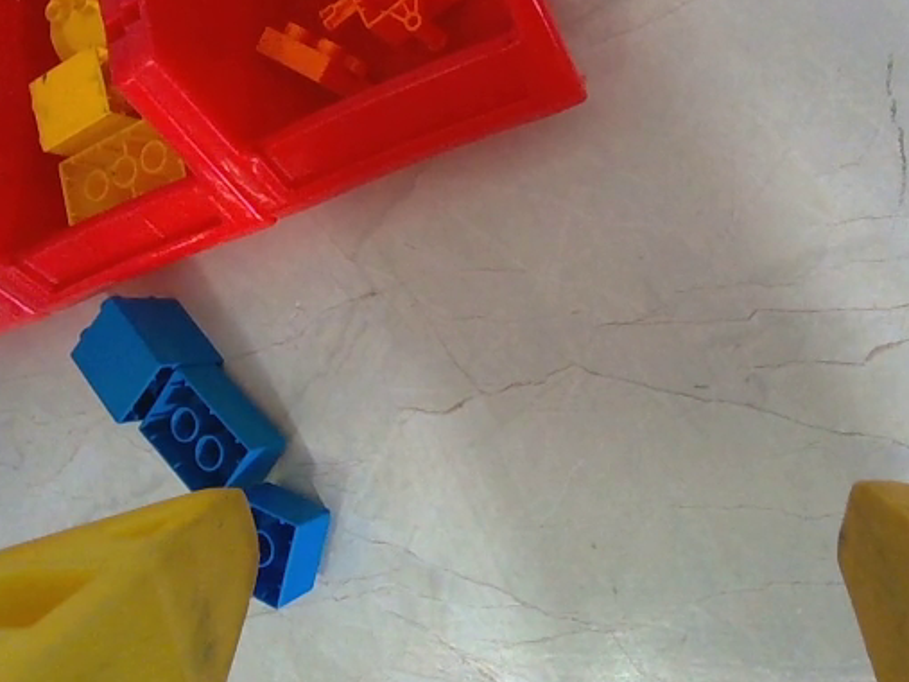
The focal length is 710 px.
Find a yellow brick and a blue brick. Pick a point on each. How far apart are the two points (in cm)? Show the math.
Yellow brick: at (131, 162), depth ≈ 27.3 cm
Blue brick: at (138, 338), depth ≈ 26.6 cm
Gap in the image plane ≈ 6.8 cm
Depth gap = 27.3 - 26.6 = 0.7 cm
Straight-line distance = sqrt(gap in the image plane^2 + depth gap^2) = sqrt(6.8^2 + 0.7^2) = 6.8 cm
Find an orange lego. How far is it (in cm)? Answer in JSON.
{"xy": [314, 58], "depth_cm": 23.9}
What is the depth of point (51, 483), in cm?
32.0
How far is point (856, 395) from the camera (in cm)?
20.7
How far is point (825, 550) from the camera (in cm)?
20.7
